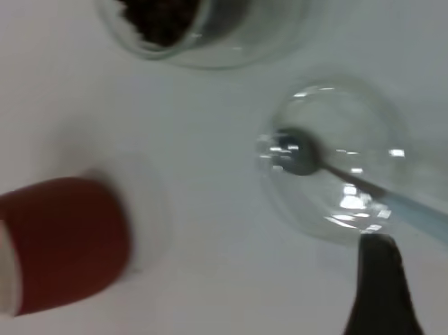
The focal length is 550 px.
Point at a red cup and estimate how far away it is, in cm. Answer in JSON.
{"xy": [65, 235], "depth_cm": 38.2}
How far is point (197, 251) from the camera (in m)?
0.381
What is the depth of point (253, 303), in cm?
35.4
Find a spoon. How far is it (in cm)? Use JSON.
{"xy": [297, 150], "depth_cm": 30.7}
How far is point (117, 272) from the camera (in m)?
0.421
